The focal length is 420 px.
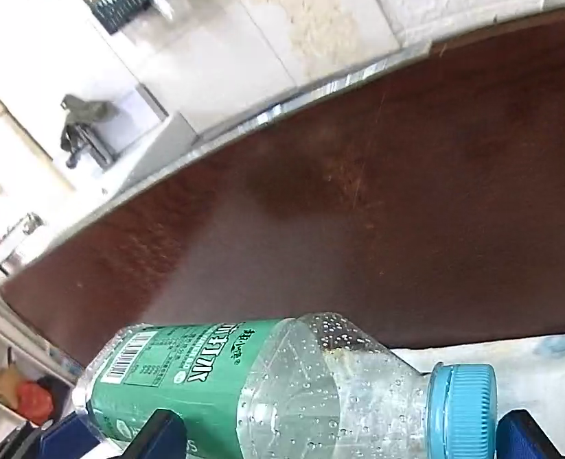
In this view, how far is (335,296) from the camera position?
21.2cm

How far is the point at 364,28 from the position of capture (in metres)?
0.602

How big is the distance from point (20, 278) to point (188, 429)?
0.315m

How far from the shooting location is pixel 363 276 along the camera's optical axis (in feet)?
0.638

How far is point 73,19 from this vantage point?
0.692m

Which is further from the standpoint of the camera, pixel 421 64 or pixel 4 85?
pixel 4 85

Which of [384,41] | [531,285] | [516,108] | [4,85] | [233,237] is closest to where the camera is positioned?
[516,108]

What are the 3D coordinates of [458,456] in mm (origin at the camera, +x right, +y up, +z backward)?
(42, -55, -86)

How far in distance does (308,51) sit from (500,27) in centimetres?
60.0

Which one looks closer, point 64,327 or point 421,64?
point 421,64

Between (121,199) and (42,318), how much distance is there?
269 mm

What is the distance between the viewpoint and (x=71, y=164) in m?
0.811

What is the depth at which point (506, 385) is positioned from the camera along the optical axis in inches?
7.34

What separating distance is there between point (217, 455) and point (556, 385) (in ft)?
0.555

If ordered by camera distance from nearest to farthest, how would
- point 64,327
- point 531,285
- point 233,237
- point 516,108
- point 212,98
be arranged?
point 516,108 → point 531,285 → point 233,237 → point 64,327 → point 212,98

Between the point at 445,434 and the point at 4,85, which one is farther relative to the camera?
the point at 4,85

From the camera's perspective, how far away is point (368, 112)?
0.449 ft

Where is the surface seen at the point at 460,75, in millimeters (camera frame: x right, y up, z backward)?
(53, 49, -116)

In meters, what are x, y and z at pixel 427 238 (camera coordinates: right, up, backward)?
(0.059, -0.003, -0.166)

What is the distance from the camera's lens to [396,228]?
167 millimetres

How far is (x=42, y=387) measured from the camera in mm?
1936

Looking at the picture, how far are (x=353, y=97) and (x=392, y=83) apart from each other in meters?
0.014

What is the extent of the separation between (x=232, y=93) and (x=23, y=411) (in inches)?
80.14
